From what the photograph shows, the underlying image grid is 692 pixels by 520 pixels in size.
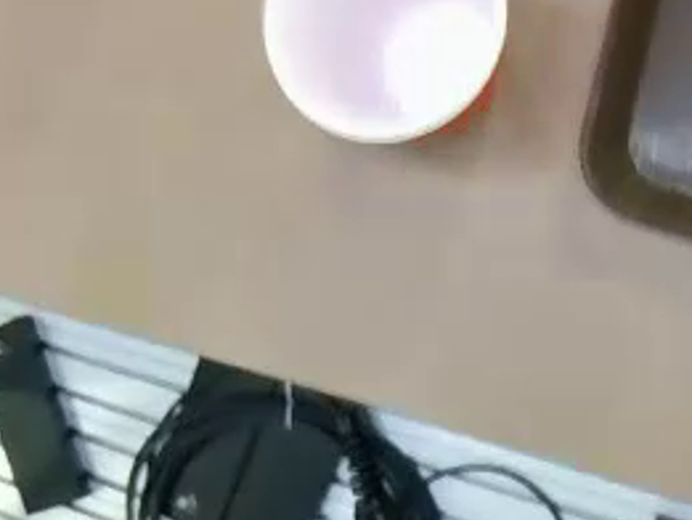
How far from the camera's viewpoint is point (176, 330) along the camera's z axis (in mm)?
529

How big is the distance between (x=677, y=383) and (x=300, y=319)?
19.6 cm

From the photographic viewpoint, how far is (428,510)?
2.080ft

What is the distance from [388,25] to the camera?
1.568ft

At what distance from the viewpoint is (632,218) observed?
43.0 cm

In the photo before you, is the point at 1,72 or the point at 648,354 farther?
the point at 1,72

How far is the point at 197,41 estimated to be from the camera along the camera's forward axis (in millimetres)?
519

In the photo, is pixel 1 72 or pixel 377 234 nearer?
pixel 377 234

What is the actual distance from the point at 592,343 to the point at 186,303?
0.719 ft

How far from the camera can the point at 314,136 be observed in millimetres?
500

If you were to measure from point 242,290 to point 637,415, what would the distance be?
216 millimetres

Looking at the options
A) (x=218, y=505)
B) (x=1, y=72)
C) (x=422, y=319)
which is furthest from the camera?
(x=218, y=505)

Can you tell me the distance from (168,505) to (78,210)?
0.814 feet

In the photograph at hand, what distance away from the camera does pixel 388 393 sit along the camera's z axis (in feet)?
1.614

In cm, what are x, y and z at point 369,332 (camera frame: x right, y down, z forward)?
(1.2, 3.7, 49.4)

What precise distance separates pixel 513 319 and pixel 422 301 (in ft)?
0.153

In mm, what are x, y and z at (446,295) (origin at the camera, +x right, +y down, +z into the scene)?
(50, 18, 481)

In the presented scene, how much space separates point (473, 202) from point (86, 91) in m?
0.234

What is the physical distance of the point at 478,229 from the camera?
47.5cm

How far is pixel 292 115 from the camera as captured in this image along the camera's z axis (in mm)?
504

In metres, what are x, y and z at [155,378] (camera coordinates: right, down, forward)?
(-0.141, 0.084, 0.698)

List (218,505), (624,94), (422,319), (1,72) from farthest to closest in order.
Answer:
(218,505) > (1,72) > (422,319) > (624,94)
